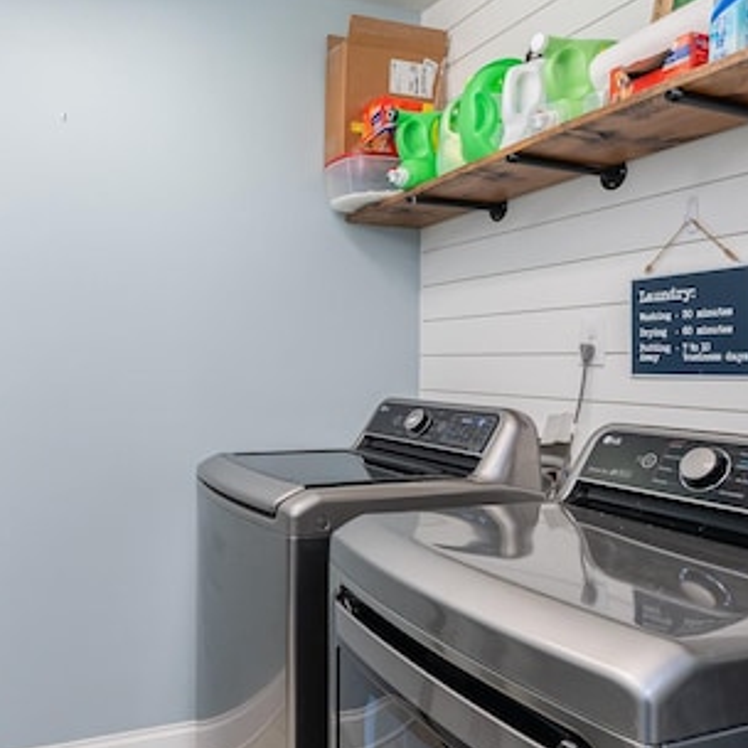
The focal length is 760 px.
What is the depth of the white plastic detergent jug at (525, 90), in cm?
171.2
